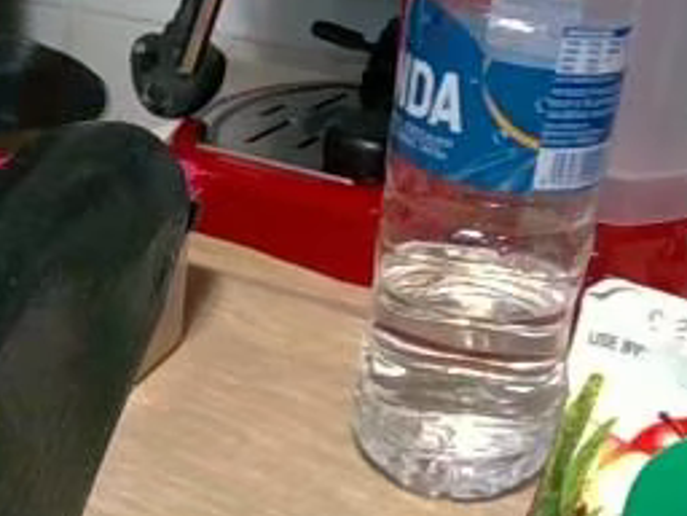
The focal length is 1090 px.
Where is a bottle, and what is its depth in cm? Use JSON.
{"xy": [519, 6], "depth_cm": 27.8}
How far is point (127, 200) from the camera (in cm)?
8.8
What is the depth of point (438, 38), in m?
0.28
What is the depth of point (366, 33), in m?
0.66
